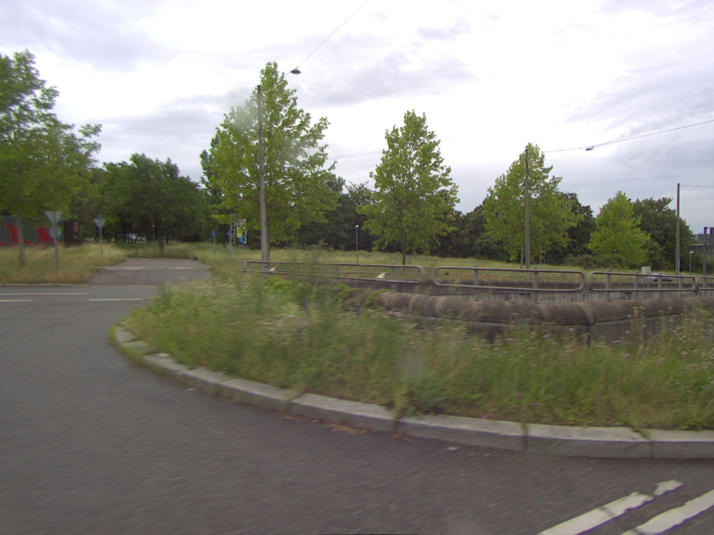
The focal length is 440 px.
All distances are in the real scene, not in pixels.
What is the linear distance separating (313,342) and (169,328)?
2770 mm

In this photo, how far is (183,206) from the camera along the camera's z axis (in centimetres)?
5586

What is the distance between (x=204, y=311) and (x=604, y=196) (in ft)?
185

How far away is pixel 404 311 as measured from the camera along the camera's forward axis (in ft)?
20.7

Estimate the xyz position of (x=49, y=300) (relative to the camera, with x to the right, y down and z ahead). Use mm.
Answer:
(-8744, 902, 12923)

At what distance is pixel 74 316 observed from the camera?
10208 mm

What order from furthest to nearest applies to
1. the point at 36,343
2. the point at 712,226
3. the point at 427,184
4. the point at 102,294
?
the point at 712,226, the point at 427,184, the point at 102,294, the point at 36,343

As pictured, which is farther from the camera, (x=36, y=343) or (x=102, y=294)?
(x=102, y=294)

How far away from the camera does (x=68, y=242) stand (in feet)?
122

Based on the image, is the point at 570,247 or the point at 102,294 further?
the point at 570,247

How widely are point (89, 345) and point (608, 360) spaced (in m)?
7.32

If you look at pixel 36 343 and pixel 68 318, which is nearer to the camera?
pixel 36 343

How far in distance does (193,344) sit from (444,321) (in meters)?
3.29

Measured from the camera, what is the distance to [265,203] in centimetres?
3211

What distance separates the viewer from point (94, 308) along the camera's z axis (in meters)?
11.6

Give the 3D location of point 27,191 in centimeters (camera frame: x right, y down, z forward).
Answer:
(-1999, -446, 2763)

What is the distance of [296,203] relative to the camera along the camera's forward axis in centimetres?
3338

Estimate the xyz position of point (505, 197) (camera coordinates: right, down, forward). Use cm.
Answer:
(1621, -734, 4724)

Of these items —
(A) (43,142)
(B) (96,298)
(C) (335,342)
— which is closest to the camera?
(C) (335,342)

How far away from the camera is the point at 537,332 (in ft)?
17.4

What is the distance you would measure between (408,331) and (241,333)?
204 cm

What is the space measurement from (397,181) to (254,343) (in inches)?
1263

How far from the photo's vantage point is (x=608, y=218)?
51.3 metres
